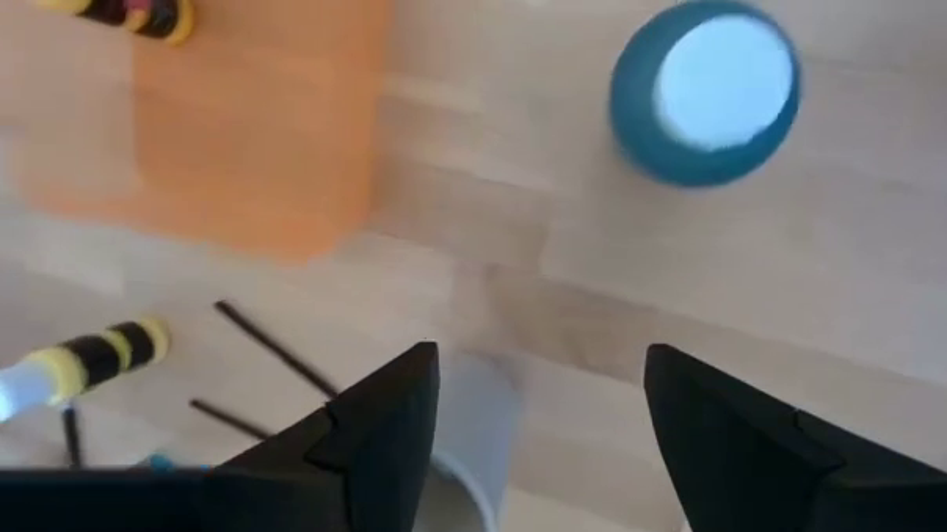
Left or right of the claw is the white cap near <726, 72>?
right
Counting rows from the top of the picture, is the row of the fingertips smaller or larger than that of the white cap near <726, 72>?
Larger.
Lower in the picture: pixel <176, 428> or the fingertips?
Pixel <176, 428>.
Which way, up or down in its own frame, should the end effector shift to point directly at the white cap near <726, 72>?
Up.
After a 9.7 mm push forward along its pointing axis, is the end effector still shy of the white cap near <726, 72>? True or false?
True.
